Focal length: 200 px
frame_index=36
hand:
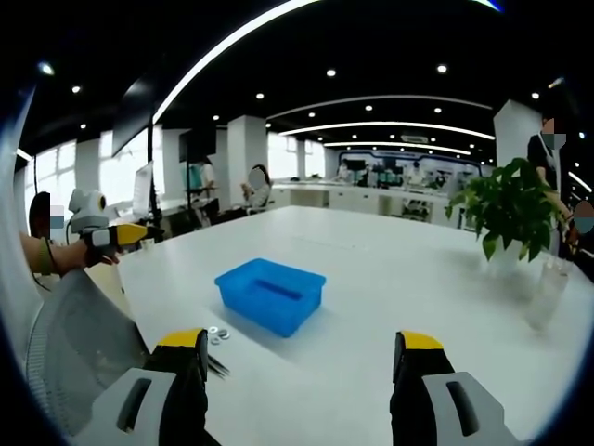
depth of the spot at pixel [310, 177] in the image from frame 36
5.633 m
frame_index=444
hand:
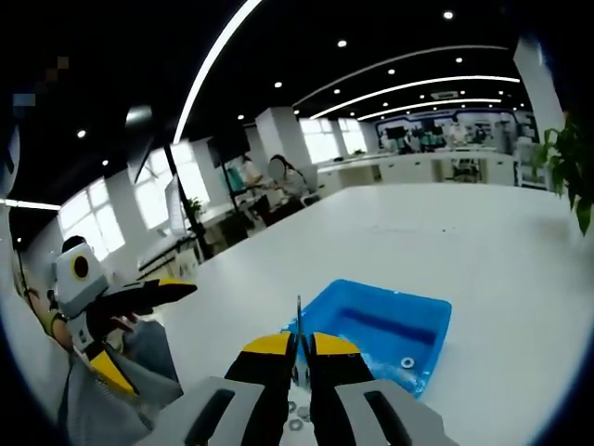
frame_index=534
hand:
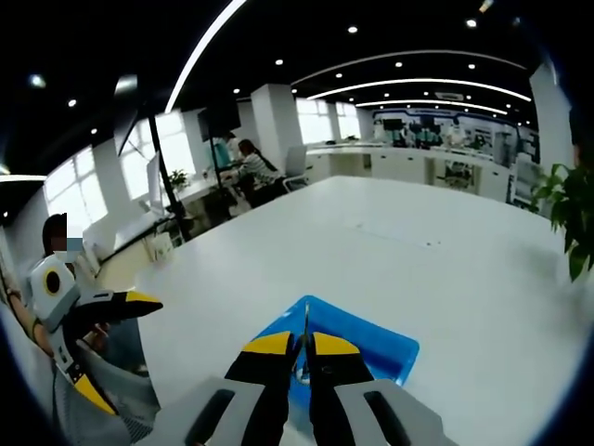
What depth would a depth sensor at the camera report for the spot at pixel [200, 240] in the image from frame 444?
0.841 m
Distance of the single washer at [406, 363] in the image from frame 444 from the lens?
0.160 m
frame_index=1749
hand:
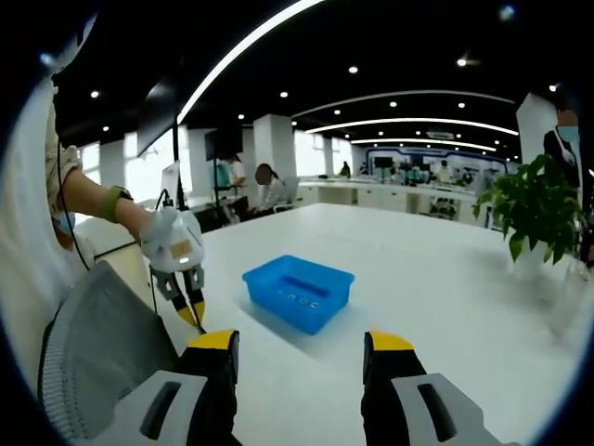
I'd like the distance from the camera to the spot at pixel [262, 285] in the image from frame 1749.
0.312 m
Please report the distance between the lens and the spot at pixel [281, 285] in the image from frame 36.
0.385 m
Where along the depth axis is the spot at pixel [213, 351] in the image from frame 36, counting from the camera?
0.228 m
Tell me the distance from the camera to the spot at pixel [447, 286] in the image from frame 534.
0.273 m
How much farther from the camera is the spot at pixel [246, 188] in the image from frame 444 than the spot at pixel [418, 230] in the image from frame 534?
1.338 m
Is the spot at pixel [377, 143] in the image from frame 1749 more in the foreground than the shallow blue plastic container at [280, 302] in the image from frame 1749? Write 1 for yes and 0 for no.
0
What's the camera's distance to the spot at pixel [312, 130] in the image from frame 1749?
4.983 m
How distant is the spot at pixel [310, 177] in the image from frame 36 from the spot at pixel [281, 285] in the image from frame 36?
5.587 m
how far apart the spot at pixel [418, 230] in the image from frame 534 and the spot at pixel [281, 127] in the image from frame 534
3.991 m
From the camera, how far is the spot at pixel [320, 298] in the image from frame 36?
0.330 m
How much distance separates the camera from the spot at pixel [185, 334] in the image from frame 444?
0.308 m
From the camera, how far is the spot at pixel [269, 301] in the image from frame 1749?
0.311 m
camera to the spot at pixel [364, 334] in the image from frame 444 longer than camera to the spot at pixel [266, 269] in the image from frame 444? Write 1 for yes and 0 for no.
0
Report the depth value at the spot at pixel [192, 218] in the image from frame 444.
0.808 m
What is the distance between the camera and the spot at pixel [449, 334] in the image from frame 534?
0.194 m
